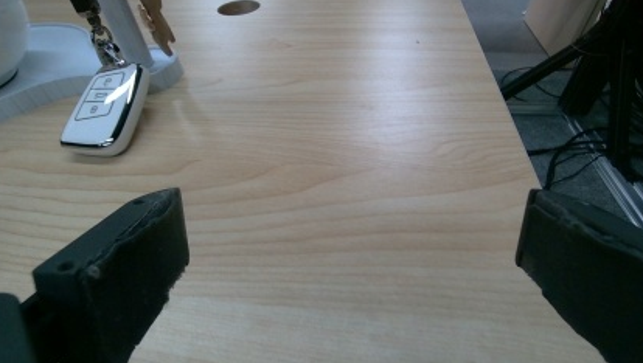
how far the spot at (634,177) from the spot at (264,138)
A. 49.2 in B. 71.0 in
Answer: A
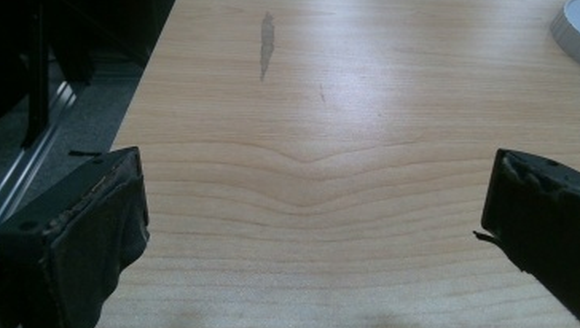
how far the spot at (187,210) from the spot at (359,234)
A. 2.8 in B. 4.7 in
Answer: A
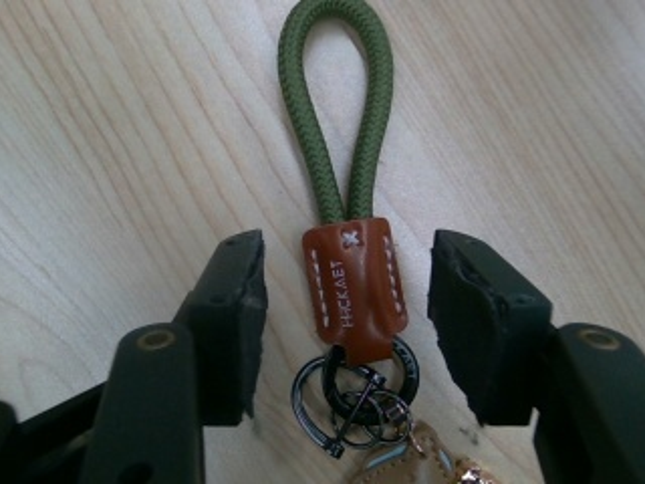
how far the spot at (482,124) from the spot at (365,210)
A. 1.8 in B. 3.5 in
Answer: A
